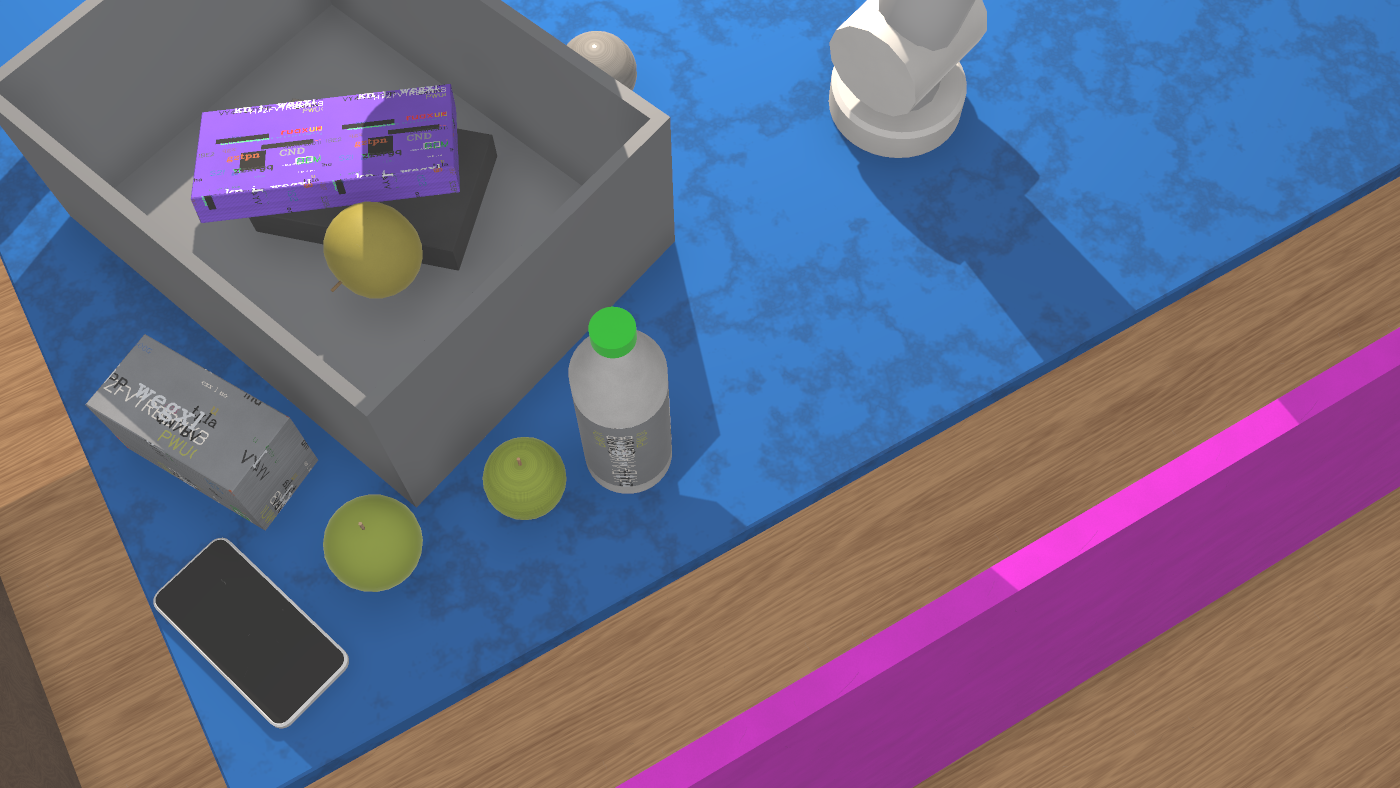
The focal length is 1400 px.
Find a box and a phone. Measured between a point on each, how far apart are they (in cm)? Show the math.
Box: at (204, 431), depth ≈ 98.6 cm
Phone: at (251, 632), depth ≈ 100.2 cm
Difference in the image plane ≈ 14.7 cm
Depth difference = 100.2 - 98.6 = 1.6 cm
Straight-line distance = √(difference in the image plane² + depth difference²) = √(14.7² + 1.6²) = 14.8 cm
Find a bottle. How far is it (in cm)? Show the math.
Position in the image: (622, 403)
Opposite edges: (574, 406), (668, 393)
Size in pixels = √((668 - 574)² + (406 - 393)²) = 95 px
Physical size ≈ 6.2 cm
Depth = focal length · physical size / size in pixels = 1400 · 6.2 / 95 = 91.4 cm
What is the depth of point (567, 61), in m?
1.012
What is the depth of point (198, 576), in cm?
101.9
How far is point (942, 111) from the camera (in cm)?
115.5
